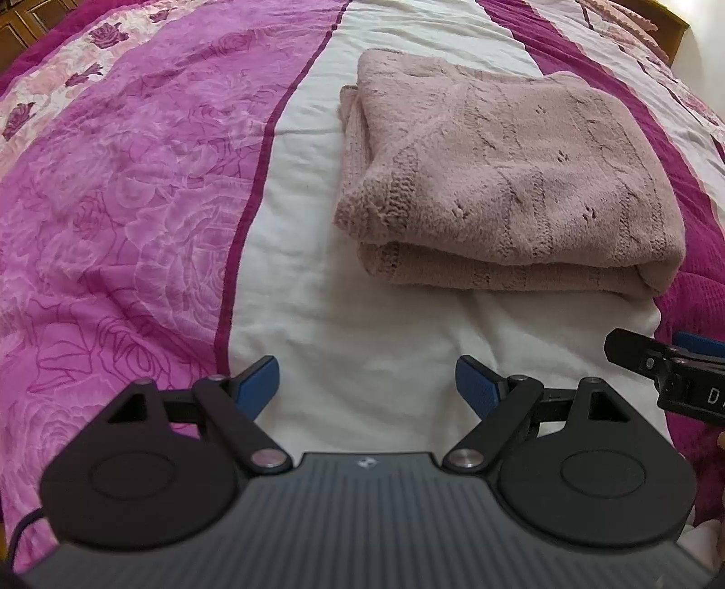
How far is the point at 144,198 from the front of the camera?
19.5 cm

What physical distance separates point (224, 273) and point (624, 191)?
8.92 inches

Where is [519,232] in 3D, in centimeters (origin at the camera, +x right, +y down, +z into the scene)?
(6.9, -2.1, 14.2)

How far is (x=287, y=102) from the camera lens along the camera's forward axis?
267 millimetres

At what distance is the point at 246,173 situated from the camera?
215 millimetres

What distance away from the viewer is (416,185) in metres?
0.124

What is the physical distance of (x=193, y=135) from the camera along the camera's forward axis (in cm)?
23.7

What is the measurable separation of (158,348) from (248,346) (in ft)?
0.176

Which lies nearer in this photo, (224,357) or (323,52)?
(224,357)

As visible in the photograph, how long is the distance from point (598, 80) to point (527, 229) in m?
0.444

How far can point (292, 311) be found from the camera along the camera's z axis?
0.565 feet

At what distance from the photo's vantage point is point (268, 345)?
0.538 ft

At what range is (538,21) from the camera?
0.532 metres

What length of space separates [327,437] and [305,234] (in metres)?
0.113

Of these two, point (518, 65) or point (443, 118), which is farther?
point (518, 65)

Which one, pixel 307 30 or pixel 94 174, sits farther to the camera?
pixel 307 30

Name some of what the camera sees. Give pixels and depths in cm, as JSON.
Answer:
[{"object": "bed", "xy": [363, 326], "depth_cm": 17.0}]

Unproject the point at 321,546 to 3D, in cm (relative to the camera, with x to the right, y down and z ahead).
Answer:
(-0.7, 4.0, 3.9)
